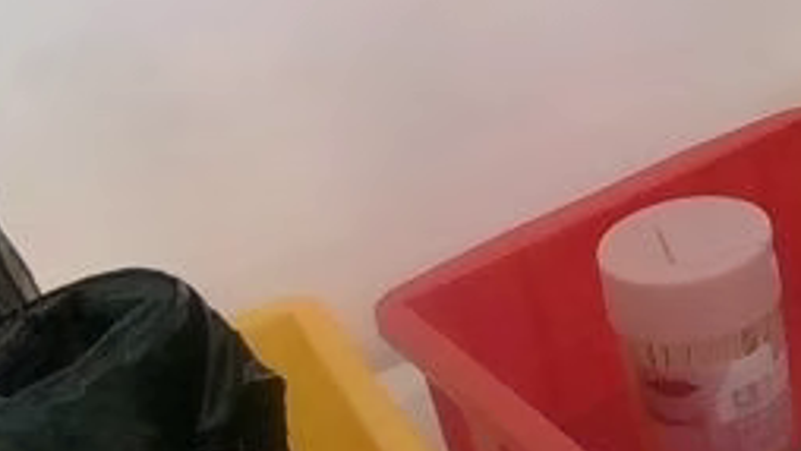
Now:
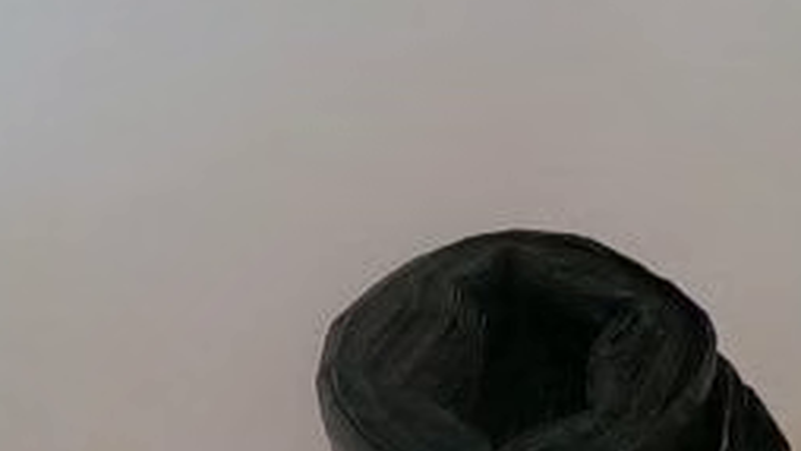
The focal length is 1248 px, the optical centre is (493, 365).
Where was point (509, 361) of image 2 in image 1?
moved
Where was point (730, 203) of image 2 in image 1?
out of view
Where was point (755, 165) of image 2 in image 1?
out of view
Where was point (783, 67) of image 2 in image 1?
out of view
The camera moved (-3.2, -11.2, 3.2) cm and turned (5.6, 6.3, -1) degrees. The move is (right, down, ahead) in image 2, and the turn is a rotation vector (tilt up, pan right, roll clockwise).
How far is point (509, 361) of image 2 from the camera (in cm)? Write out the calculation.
In image 1: it moved, so can't triangulate
Depth ≈ 14.7 cm
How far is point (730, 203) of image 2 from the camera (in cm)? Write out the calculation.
In image 1: out of view, so can't triangulate
Depth ≈ 45.0 cm
